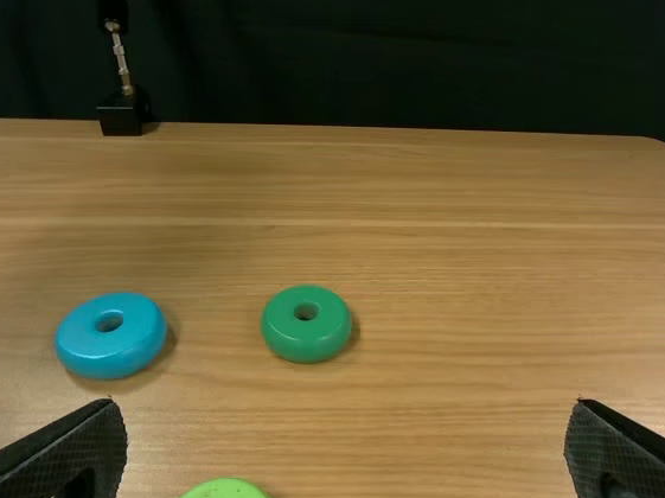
In this image, the depth of the spot at pixel 634,286 is roughly 35.9 cm.
The distance between the lens and the spot at pixel 663,342 is 31.1 cm.
The distance between the lens and the spot at pixel 250,183 is 47.2 cm.
The spot at pixel 149,74 lies at roughly 67.9 cm from the camera.
The spot at pixel 613,31 is farther from the camera than the spot at pixel 157,446 by 37.0 cm.
The camera is separated from the spot at pixel 653,436 by 7.1 cm.
The spot at pixel 663,342 and the spot at pixel 157,446 are 33.2 cm apart.
The spot at pixel 250,183 lies at a distance from the spot at pixel 653,436 of about 43.4 cm.
